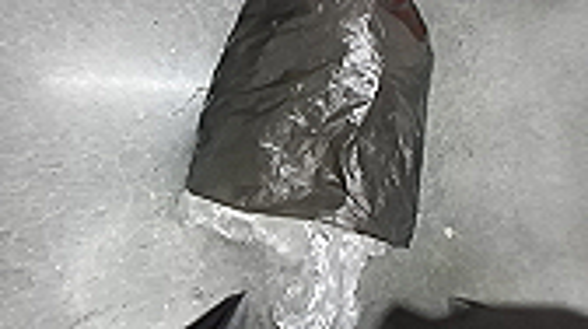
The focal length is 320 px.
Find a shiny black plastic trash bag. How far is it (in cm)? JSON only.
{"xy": [309, 152], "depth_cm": 30.7}
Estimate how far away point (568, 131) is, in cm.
85.5
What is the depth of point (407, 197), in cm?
35.5
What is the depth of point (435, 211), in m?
0.649
